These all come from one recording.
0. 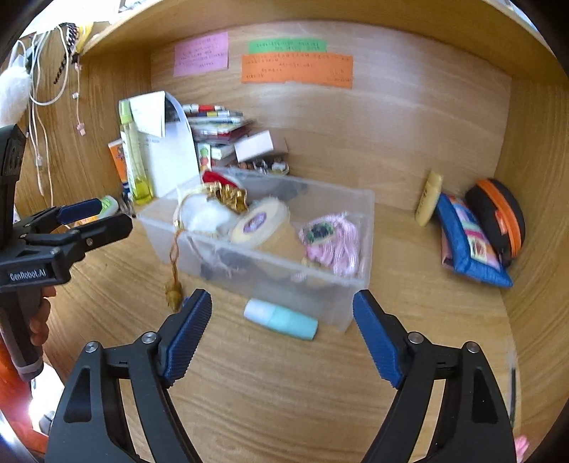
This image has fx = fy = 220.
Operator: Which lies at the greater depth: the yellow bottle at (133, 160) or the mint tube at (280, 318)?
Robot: It's the yellow bottle.
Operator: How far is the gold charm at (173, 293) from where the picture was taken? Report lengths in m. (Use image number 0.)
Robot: Roughly 0.210 metres.
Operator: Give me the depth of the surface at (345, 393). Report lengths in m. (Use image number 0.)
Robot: Maybe 0.147 metres.
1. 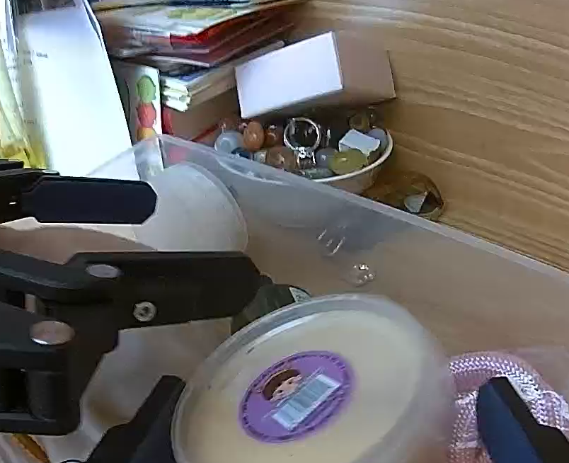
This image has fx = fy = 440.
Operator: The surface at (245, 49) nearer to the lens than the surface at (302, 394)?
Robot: no
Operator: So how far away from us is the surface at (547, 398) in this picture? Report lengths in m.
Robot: Estimated at 0.129 metres.
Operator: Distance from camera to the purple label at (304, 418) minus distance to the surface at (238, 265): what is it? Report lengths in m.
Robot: Something like -0.031 metres.
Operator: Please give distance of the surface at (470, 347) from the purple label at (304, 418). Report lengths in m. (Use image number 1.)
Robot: Somewhere around 0.119 metres.
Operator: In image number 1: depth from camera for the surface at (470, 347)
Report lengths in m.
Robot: It's 0.177 metres away.
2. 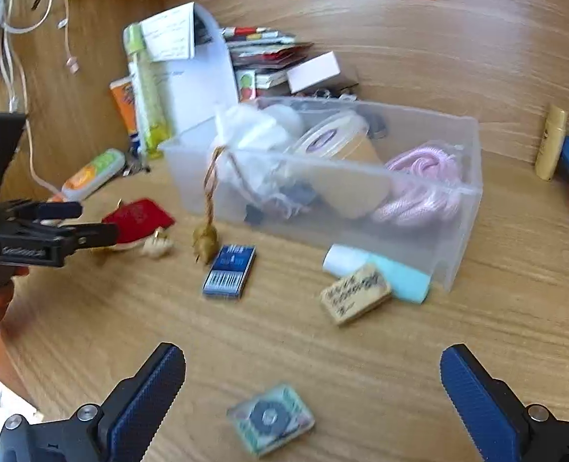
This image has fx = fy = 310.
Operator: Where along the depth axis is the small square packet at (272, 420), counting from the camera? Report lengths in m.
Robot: It's 0.122 metres away.
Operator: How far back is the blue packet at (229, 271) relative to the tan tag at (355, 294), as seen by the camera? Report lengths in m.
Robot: 0.040 metres farther.
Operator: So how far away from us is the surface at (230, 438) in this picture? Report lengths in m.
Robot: Roughly 0.125 metres from the viewpoint.
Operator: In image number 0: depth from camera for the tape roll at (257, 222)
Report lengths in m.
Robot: About 0.219 metres from the camera.
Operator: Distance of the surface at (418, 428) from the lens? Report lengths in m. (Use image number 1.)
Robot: Around 0.079 metres.
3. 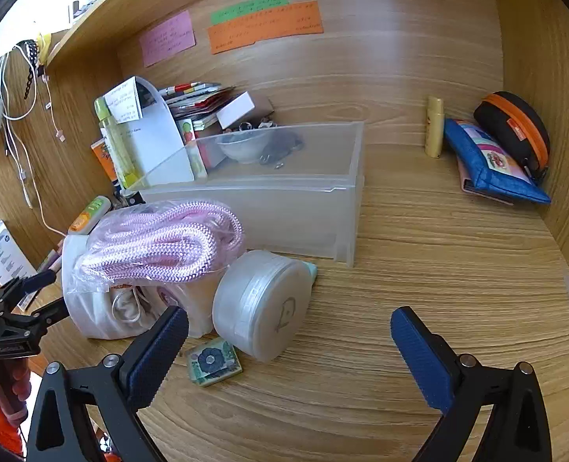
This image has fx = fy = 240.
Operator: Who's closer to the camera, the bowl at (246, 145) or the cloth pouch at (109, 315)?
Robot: The nearer one is the cloth pouch.
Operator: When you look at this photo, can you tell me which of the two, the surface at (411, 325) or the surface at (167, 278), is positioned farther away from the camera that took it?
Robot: Farther: the surface at (167, 278)
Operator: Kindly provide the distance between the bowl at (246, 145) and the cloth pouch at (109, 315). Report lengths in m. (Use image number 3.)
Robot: I get 0.276 metres.
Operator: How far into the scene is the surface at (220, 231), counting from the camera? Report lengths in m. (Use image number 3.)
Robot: The depth is 0.138 metres.
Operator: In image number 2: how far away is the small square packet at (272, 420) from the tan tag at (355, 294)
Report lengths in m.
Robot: Just about 0.086 metres.
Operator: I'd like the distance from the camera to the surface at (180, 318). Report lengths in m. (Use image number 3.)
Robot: About 0.093 metres.
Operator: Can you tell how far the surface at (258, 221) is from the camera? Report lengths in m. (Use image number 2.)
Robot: I'd estimate 0.252 metres.
